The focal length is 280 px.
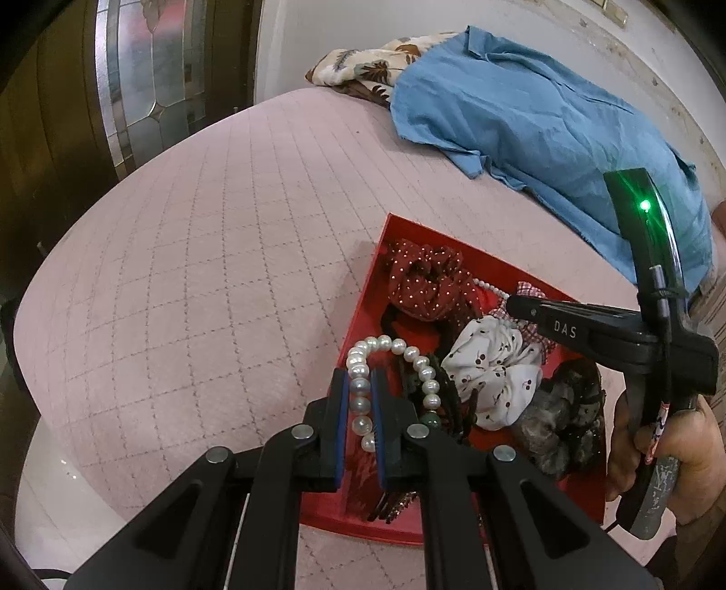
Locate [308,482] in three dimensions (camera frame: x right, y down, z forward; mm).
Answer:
(-14, 50, 65)

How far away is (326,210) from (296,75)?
35.94 inches

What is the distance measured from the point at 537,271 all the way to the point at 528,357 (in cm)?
18.5

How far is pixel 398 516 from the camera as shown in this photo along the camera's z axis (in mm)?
130

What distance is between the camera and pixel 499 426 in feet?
0.515

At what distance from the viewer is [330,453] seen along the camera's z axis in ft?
0.240

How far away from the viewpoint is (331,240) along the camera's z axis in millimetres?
253

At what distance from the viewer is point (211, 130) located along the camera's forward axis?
37.6 centimetres

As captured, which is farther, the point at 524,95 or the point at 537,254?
the point at 524,95

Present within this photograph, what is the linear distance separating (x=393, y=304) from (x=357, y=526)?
0.486 feet

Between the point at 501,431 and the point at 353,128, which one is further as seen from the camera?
the point at 353,128

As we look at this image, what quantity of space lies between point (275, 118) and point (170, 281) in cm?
40.2

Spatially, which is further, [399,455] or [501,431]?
[501,431]

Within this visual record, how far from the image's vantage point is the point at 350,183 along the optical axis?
322mm

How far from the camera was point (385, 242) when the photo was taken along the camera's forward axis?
247 millimetres

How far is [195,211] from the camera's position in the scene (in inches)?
9.64

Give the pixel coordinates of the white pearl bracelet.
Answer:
(390, 345)

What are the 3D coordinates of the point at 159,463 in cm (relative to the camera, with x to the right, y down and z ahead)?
(-12.6, 10.0, 11.8)
